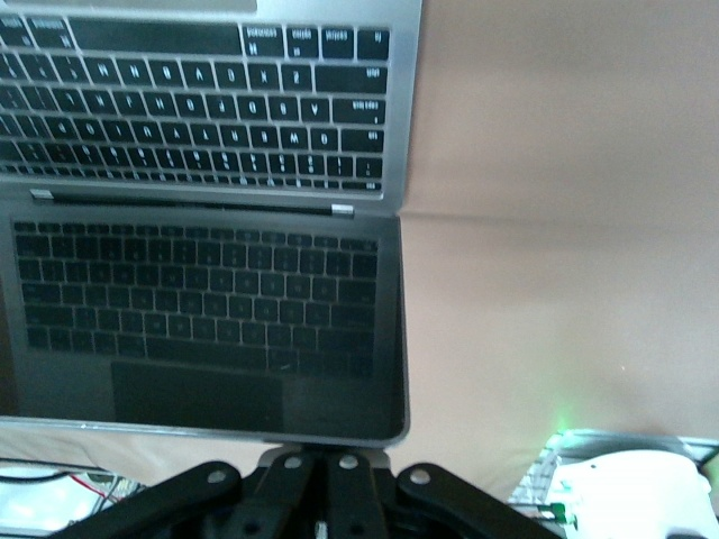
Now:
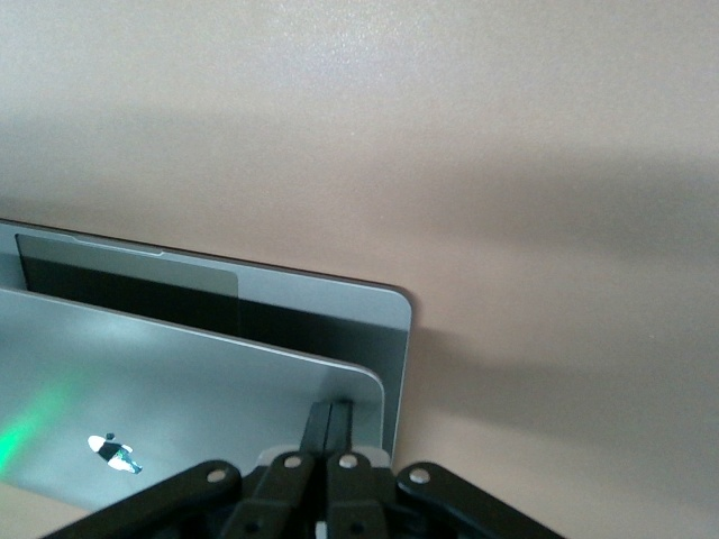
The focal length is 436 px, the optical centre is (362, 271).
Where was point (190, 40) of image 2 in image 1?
out of view
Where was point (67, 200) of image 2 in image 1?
out of view
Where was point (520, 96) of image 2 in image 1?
out of view
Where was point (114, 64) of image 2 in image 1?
out of view
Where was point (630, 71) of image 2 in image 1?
out of view
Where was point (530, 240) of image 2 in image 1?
out of view
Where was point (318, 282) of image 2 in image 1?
out of view
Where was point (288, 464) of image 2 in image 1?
on the gripper
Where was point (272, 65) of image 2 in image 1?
out of view
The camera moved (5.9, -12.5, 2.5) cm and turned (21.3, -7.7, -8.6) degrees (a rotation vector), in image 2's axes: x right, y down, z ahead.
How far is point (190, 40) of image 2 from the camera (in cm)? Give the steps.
Match in image 1: out of view, so can't triangulate
Depth ≈ 18.2 cm
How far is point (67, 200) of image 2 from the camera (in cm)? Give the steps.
Match in image 1: out of view, so can't triangulate
Depth ≈ 22.8 cm
